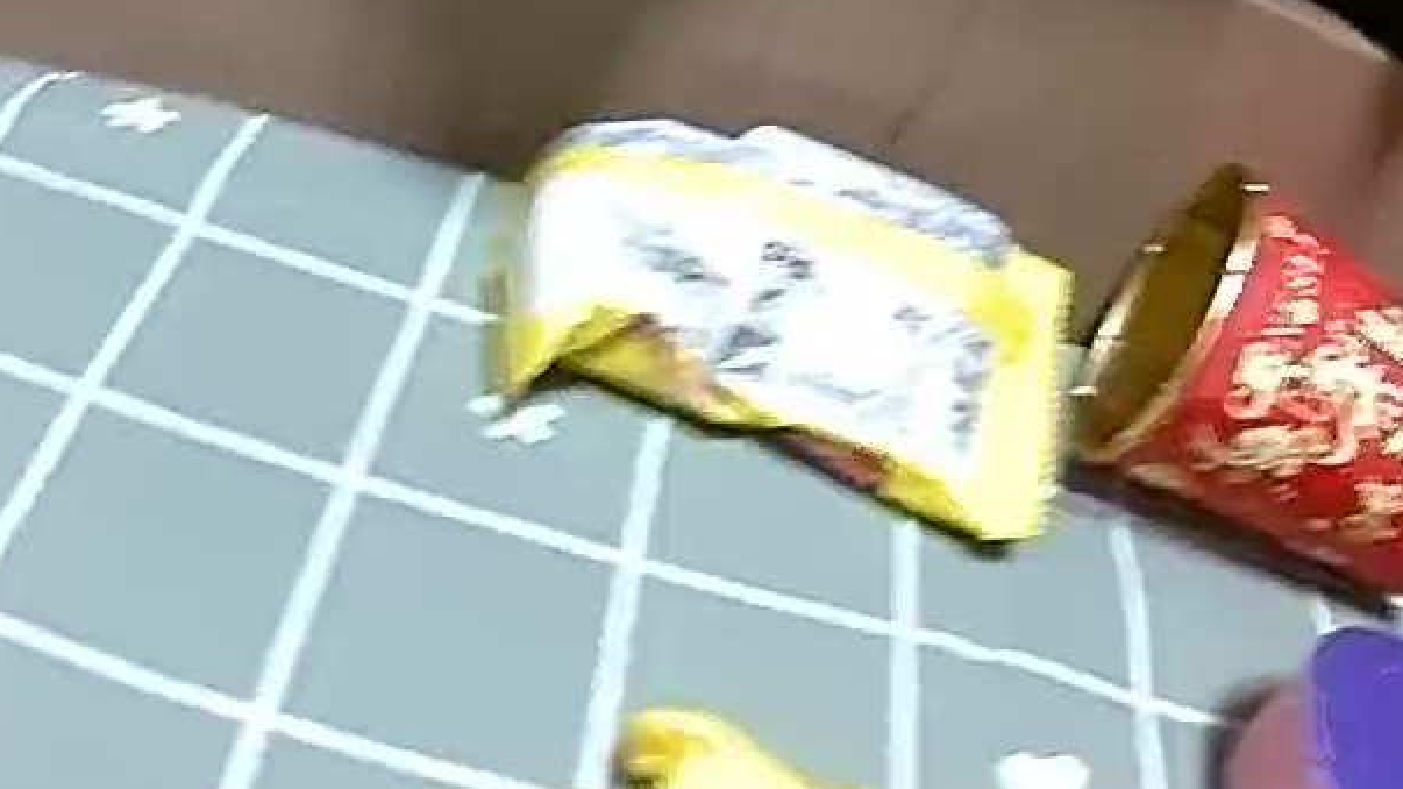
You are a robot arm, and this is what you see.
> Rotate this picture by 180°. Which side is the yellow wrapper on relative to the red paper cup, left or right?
right
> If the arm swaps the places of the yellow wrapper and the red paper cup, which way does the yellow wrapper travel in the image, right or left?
right
